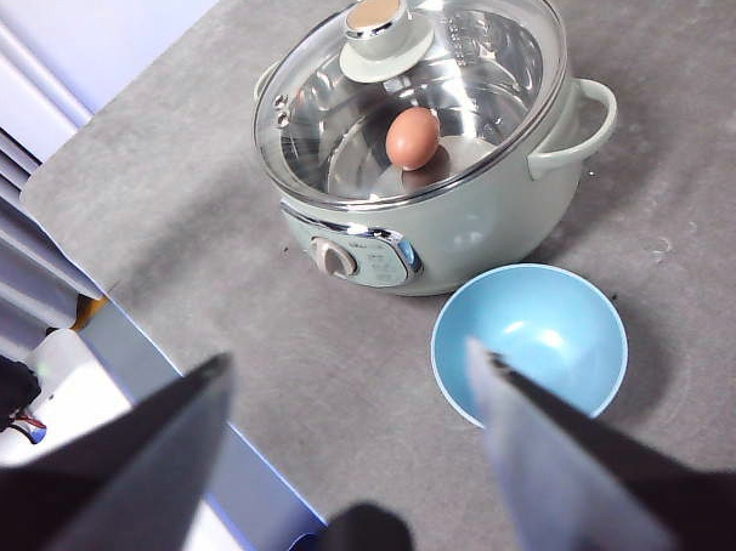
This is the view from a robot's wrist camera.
To grasp the steamer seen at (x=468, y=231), the jaws have to slide right.
Distance from the claw tips to the egg is estimated at three hundred forty-two millimetres.
Measured along the approach axis, the fingertips are short of the steamer by two hundred thirty-eight millimetres.
The straight-line distance between the gripper tips and the plate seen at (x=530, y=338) is two hundred ninety-five millimetres.
